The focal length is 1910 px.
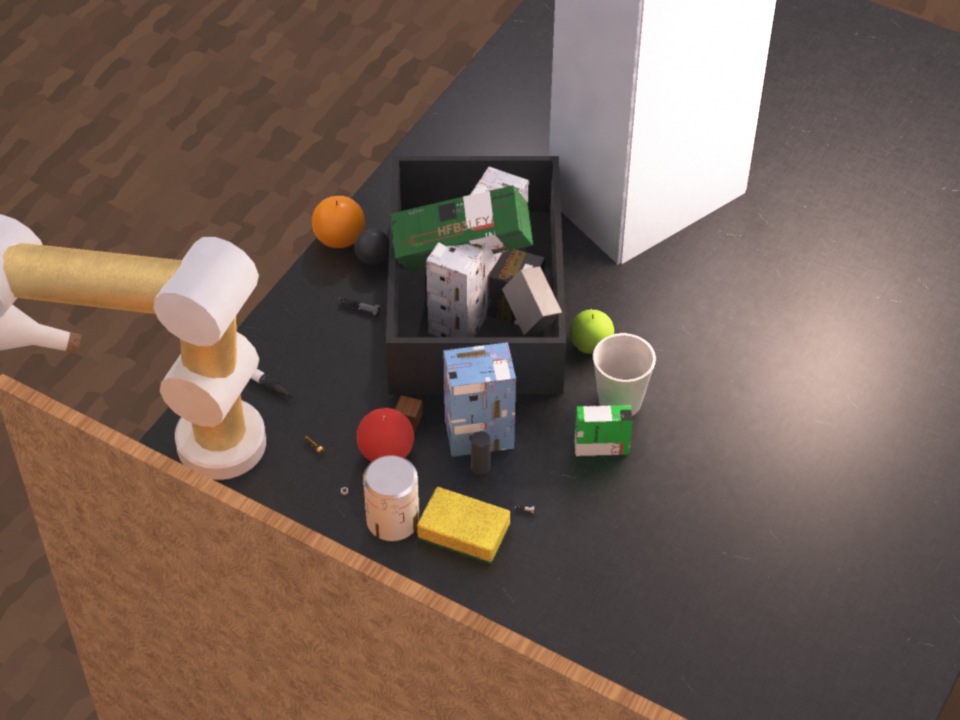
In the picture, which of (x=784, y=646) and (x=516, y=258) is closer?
(x=784, y=646)

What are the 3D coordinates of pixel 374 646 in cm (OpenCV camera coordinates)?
(-13.0, 35.2, 235.0)

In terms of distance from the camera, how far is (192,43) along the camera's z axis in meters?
4.719

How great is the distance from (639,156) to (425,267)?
0.360 metres

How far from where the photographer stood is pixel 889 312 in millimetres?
2947

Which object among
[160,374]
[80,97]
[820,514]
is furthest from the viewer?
[80,97]

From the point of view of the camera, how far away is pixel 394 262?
2.851 meters

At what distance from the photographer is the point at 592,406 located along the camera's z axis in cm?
272.7

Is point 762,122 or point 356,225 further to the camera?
point 762,122

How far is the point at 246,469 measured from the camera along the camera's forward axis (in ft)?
9.013

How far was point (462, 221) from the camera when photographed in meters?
2.808

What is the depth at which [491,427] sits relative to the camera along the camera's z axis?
273.3cm

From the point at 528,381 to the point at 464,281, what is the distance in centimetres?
17.8

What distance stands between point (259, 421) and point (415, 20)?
87.33 inches

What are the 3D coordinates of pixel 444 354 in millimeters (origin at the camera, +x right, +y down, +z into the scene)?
(-50, -8, 2682)

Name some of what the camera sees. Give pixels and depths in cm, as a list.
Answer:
- cylinder (480, 452): 271.0 cm

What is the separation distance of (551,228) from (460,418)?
0.462 metres

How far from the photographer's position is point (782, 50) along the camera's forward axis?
332.6 centimetres
